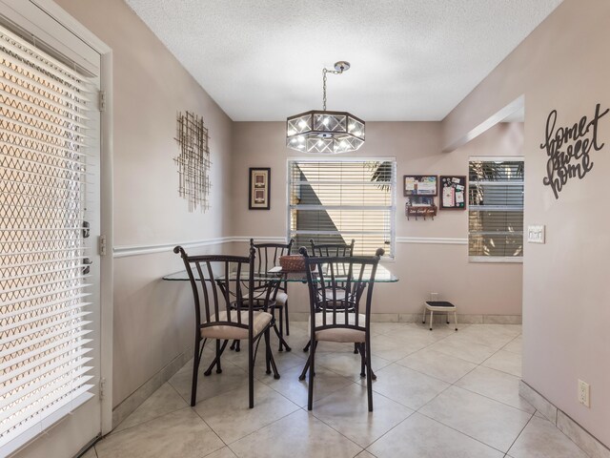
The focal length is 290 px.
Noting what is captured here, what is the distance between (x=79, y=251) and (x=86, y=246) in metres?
0.04

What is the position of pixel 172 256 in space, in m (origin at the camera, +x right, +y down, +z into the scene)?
(-1.09, 0.22, 2.39)

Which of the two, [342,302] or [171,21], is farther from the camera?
[342,302]

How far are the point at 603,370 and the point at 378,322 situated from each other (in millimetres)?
2436

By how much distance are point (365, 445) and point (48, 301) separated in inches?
69.2

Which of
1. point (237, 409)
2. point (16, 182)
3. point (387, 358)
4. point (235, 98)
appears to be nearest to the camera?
point (16, 182)

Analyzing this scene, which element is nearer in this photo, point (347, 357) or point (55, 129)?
point (55, 129)

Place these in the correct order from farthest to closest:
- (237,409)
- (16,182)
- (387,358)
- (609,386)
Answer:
(387,358) → (237,409) → (609,386) → (16,182)

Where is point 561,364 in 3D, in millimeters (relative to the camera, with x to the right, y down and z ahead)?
(1534, 806, 1738)

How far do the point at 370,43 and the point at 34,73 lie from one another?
79.7 inches

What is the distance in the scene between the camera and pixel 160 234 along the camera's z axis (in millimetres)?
2230

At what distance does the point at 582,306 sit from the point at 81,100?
2910 millimetres

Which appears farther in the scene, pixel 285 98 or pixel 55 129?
pixel 285 98

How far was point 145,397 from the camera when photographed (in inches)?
79.3

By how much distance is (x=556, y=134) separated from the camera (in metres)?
1.81

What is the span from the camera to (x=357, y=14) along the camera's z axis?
1.89 m

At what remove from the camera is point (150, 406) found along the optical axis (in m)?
1.94

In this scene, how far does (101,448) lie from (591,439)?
2.59 metres

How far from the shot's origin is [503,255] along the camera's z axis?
3820mm

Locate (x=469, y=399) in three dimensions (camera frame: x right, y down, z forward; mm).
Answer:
(1163, 1204, 2059)

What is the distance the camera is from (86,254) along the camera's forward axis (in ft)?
5.10

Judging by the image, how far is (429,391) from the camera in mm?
2145

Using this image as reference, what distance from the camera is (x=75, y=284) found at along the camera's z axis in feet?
4.89
